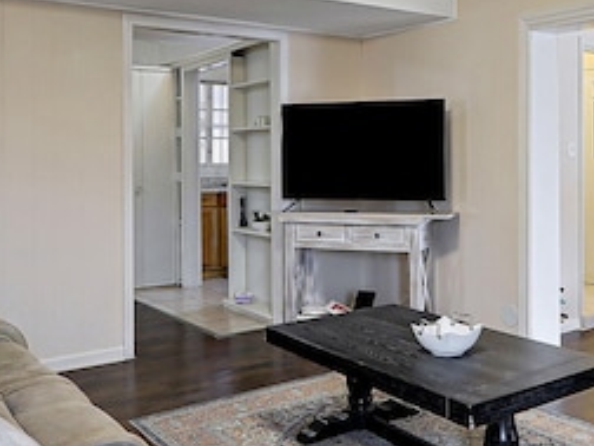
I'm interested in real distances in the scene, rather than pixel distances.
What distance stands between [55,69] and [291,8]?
1383mm

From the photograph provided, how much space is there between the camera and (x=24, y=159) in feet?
14.0

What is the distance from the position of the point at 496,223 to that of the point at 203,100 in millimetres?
3712

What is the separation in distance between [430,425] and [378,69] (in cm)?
286

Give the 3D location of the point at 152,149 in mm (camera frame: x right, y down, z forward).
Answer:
(-1337, -717, 7133)

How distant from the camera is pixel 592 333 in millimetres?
4860

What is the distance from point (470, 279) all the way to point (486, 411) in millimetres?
2417

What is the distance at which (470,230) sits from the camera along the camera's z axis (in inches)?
180

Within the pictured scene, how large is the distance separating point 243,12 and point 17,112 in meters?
1.40

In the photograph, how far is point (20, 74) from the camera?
419 centimetres

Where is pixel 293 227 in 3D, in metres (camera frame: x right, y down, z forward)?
(0.00, 0.02, 4.97)

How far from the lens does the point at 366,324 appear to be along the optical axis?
128 inches

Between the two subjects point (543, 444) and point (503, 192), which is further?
point (503, 192)

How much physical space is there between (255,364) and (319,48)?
7.54 ft

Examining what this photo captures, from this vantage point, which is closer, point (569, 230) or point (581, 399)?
point (581, 399)

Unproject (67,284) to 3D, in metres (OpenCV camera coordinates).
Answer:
(-1.29, 0.33, 4.46)

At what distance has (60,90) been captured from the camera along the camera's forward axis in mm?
4327

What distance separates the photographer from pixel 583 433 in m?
3.15

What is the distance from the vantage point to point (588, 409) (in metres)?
3.45

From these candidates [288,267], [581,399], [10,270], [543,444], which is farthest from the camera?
[288,267]

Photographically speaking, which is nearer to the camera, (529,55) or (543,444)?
(543,444)

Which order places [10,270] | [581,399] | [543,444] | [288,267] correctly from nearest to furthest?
1. [543,444]
2. [581,399]
3. [10,270]
4. [288,267]

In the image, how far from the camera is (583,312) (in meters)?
5.09
